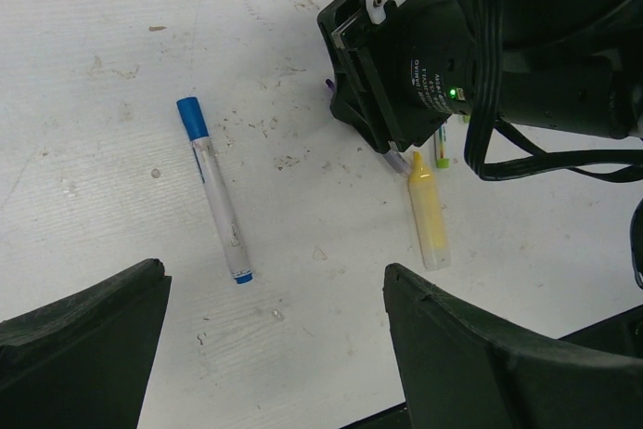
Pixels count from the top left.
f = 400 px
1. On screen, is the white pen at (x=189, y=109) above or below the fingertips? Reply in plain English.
In the picture, the white pen at (x=189, y=109) is above the fingertips.
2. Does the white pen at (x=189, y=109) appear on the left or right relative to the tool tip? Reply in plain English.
The white pen at (x=189, y=109) lies to the gripper's left.
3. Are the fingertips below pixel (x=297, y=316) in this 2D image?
No.
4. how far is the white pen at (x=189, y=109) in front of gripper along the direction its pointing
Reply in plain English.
The along-axis distance from the fingertips to the white pen at (x=189, y=109) works out to 0.170m.
